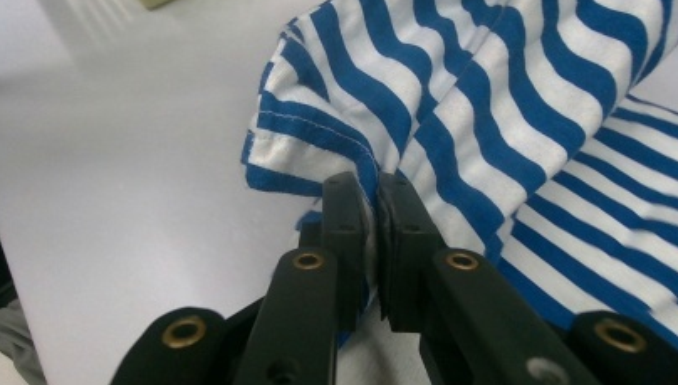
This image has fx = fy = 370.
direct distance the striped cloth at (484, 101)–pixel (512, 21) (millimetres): 38
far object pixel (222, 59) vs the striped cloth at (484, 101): pixel (222, 59)
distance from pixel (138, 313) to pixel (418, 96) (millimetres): 145
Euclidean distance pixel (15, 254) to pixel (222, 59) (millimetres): 147
